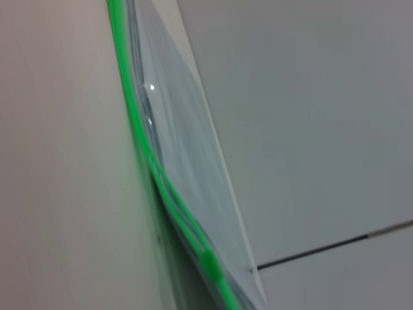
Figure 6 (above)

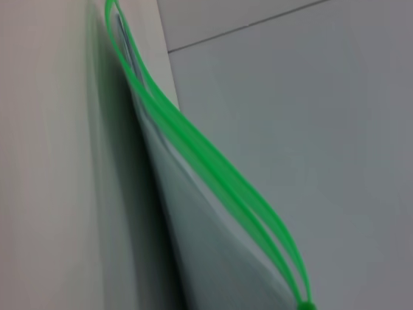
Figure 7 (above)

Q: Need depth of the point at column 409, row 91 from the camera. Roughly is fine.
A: I'd estimate 0.49 meters.
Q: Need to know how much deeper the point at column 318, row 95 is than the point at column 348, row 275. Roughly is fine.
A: The point at column 318, row 95 is 0.09 meters farther back.
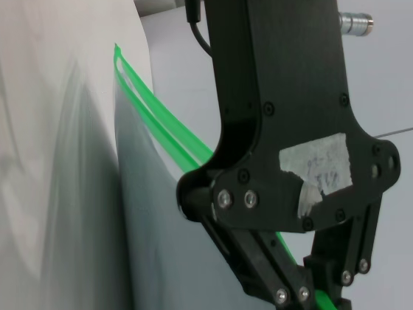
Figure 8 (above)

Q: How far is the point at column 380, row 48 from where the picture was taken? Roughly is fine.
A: Somewhere near 0.61 meters.
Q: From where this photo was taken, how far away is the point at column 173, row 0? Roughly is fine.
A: I'd estimate 0.76 meters.
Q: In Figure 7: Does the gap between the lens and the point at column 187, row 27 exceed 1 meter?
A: no
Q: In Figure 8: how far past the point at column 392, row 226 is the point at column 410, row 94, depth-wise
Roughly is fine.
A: The point at column 410, row 94 is 0.08 meters farther back.
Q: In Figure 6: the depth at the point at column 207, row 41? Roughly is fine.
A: 0.55 meters or so.
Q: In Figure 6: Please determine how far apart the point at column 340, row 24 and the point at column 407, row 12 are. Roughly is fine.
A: I'd say 0.07 meters.
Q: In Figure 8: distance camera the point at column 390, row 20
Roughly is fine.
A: The depth is 0.63 meters.
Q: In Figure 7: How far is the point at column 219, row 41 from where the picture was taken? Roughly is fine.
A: Somewhere near 0.57 meters.
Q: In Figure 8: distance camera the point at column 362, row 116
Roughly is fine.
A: It's about 0.57 meters away.
